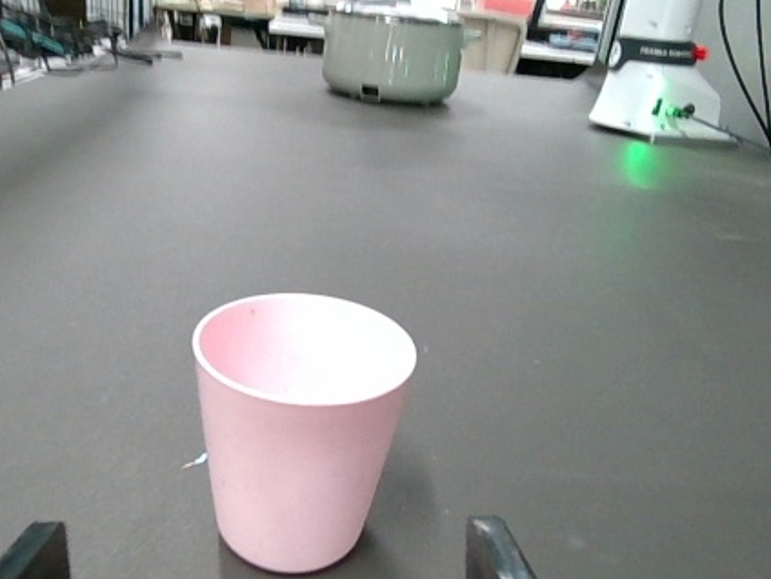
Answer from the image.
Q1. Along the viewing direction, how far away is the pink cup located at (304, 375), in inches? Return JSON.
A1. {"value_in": 11.1}

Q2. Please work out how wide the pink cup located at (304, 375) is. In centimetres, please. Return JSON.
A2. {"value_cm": 6.4}

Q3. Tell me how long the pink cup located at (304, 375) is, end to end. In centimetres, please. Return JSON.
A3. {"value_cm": 10.1}

